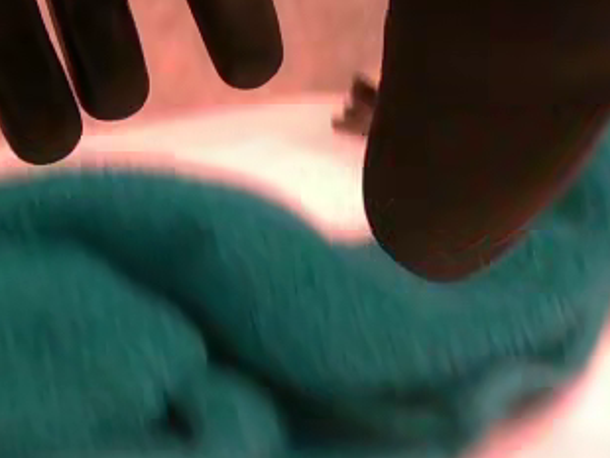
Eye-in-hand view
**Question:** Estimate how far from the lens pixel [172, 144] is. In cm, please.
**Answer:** ~71.9cm

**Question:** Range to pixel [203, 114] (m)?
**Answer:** ~0.880m

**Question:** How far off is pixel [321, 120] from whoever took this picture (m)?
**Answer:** ~0.841m

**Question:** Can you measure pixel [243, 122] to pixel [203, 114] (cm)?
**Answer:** ~6.9cm

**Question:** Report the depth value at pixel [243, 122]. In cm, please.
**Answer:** ~83.4cm

